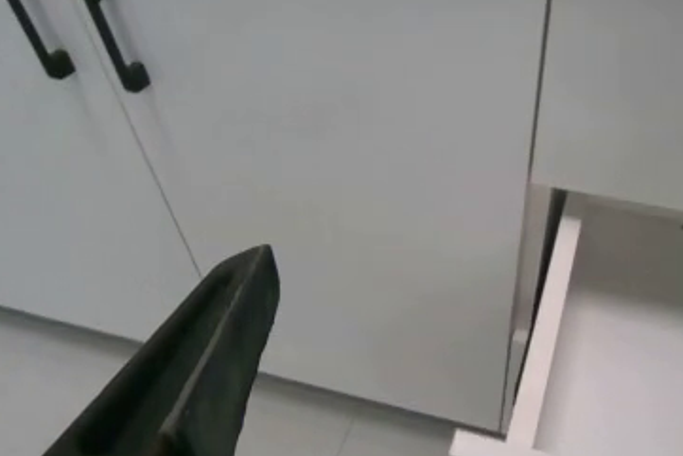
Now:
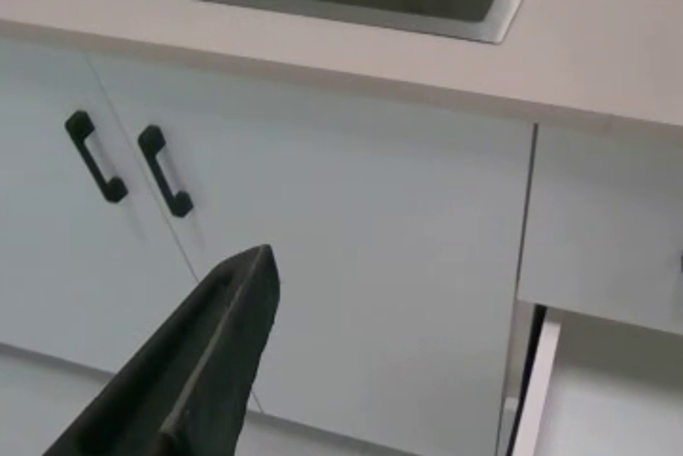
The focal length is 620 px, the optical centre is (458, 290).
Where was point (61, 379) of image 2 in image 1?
[27, 338]
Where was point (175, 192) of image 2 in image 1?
[127, 61]
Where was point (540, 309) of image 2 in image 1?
[558, 198]
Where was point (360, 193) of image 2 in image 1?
[342, 39]
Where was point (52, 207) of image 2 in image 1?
out of view
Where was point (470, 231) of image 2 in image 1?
[475, 87]
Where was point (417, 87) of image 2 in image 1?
out of view
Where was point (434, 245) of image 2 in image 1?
[431, 111]
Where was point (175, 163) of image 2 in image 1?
[125, 19]
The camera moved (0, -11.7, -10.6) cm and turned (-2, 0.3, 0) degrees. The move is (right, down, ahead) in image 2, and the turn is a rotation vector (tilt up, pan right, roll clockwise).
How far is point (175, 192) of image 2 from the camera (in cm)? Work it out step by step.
Match in image 1: (127, 61)
Lens distortion: small
Corrected for the turn = (127, 61) rotated by (2, -0.3, 0) degrees = (118, 35)
Disparity in y = 35 - 192 = -157 px
Pixels from centre = 35 - 290 = -255 px
Depth = (focal length * move down - pixels from centre * move ahead) / disparity = (620 * (-11.7) - (-255) * (-10.6)) / (-157) = (-7254 - 2703) / (-157) = -9957 / (-157) = 63.4 cm
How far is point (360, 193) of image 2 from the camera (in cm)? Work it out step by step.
Match in image 1: (342, 39)
Lens distortion: small
Corrected for the turn = (342, 39) rotated by (2, -0.3, 0) degrees = (337, 13)
Disparity in y = 13 - 193 = -180 px
Pixels from centre = 13 - 290 = -277 px
Depth = (focal length * move down - pixels from centre * move ahead) / disparity = (620 * (-11.7) - (-277) * (-10.6)) / (-180) = (-7254 - 2936.2) / (-180) = -10190.2 / (-180) = 56.6 cm
